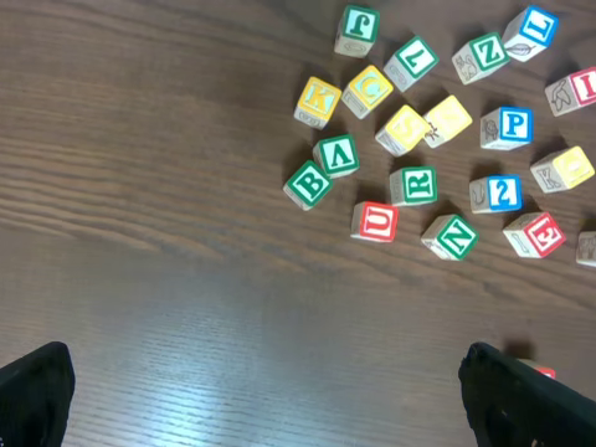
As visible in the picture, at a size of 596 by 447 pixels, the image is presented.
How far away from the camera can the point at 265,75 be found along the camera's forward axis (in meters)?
0.37

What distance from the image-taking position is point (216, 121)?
14.39 inches

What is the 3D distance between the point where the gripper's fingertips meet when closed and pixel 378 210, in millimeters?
269

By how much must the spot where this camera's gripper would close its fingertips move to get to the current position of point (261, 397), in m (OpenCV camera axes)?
(-0.024, 0.121, 0.261)

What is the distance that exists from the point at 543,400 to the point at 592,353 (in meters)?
0.41

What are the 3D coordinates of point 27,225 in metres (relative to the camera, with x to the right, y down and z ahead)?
(-0.240, 0.002, 0.337)

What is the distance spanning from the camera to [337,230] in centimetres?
37.4

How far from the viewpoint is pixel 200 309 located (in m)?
0.35

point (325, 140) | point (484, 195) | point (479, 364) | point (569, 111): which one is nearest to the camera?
point (479, 364)

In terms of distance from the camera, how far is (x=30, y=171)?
13.38 inches

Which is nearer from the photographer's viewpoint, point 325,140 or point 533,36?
point 325,140

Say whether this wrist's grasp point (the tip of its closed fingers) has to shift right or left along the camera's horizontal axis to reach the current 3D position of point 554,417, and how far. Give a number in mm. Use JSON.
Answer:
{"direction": "right", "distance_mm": 52}

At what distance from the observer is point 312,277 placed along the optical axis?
0.37 metres

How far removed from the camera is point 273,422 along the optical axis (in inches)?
14.01

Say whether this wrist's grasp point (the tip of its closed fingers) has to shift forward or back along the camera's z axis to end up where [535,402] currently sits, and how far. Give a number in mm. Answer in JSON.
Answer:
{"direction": "back", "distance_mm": 20}

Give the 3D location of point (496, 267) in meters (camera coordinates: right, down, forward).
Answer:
(0.184, 0.041, 0.393)

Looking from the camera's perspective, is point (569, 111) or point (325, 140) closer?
point (325, 140)

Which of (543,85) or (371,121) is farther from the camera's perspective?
(543,85)

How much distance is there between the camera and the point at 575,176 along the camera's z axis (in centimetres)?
37.6

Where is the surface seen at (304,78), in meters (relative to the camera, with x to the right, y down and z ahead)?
(0.005, -0.135, 0.379)

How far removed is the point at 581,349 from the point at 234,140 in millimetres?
379

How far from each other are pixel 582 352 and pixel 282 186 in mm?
322

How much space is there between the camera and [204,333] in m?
0.35

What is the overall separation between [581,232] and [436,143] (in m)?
0.17

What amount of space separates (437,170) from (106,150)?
306mm

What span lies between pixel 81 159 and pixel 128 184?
0.158 feet

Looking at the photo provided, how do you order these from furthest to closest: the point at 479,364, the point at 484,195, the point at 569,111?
the point at 569,111 > the point at 484,195 > the point at 479,364
